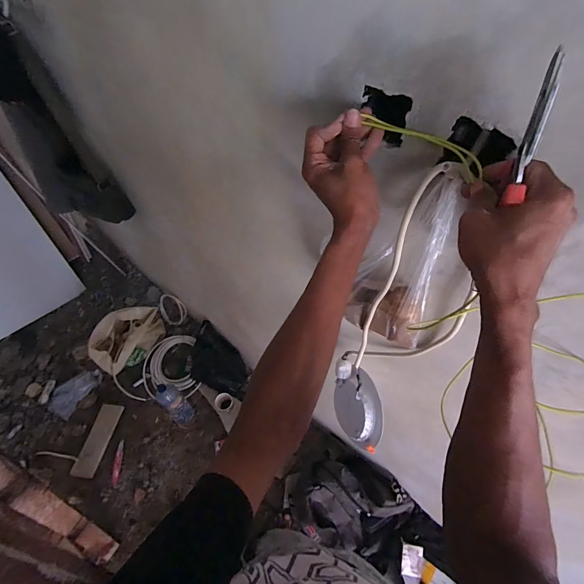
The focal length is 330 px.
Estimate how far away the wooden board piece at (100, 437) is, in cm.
141.7
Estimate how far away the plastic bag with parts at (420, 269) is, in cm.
45.7
